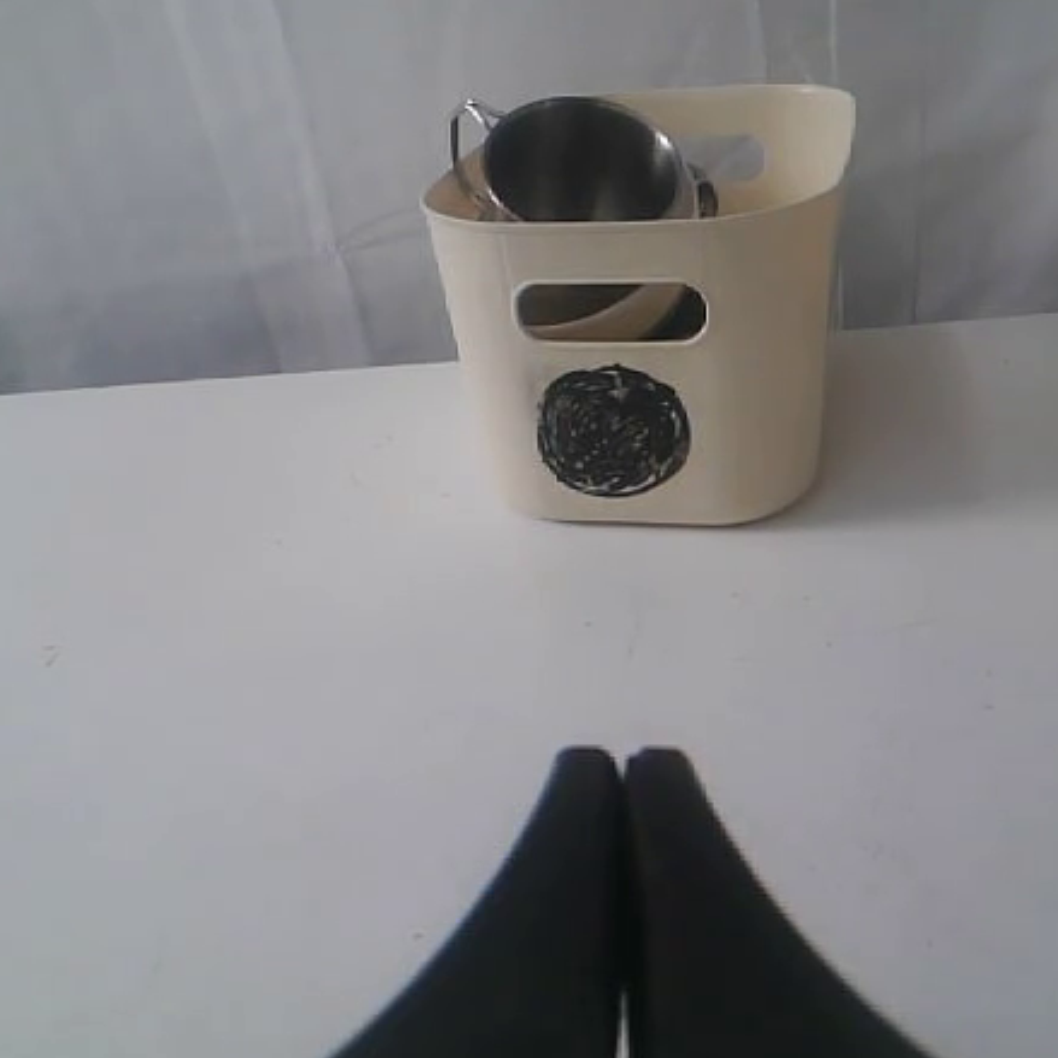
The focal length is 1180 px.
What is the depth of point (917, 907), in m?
0.34
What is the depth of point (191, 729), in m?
0.44
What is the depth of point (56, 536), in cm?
57.8
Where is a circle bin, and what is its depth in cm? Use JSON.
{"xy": [697, 427], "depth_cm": 49.2}
